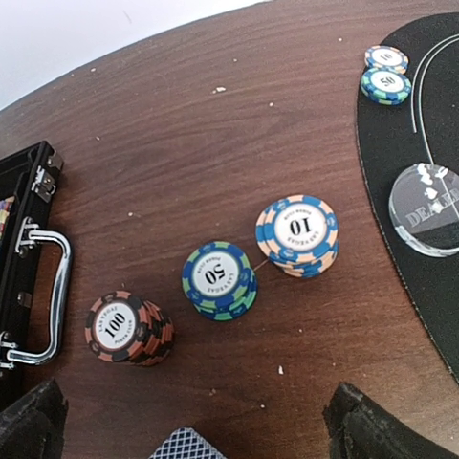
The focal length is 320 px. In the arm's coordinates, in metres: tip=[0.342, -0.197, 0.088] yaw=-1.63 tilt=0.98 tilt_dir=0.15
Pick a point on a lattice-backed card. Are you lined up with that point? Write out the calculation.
Lattice-backed card: at (186, 444)
Where the gripper would land if lowered vertically: (238, 404)
Error right in the picture ≈ -0.024 m
Error up in the picture ≈ -0.020 m
Picture right, in the arm's axes = (cos(yaw), sin(yaw)) = (cos(-1.63), sin(-1.63)) = (-0.059, -0.998)
Picture up, in the arm's axes = (-sin(yaw), cos(yaw)) = (0.998, -0.059)
Move = error right * picture right + error up * picture up = -0.024 * (-0.059, -0.998) + (-0.020) * (0.998, -0.059) = (-0.019, 0.025) m
Target = tip + move = (0.342, -0.197) + (-0.019, 0.025) = (0.323, -0.172) m
Length of the move = sqrt((-0.019)^2 + 0.025^2) = 0.031 m
Lined up (within 0.02 m)? 0.031 >= 0.02, so no
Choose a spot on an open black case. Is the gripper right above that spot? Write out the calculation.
Open black case: at (21, 287)
Where the gripper would land if lowered vertically: (238, 404)
Error right in the picture ≈ -0.162 m
Error up in the picture ≈ 0.079 m
Picture right, in the arm's axes = (cos(yaw), sin(yaw)) = (cos(-1.63), sin(-1.63)) = (-0.059, -0.998)
Picture up, in the arm's axes = (-sin(yaw), cos(yaw)) = (0.998, -0.059)
Move = error right * picture right + error up * picture up = -0.162 * (-0.059, -0.998) + 0.079 * (0.998, -0.059) = (0.088, 0.157) m
Target = tip + move = (0.342, -0.197) + (0.088, 0.157) = (0.430, -0.040) m
Length of the move = sqrt(0.088^2 + 0.157^2) = 0.180 m
Lined up (within 0.02 m)? 0.180 >= 0.02, so no
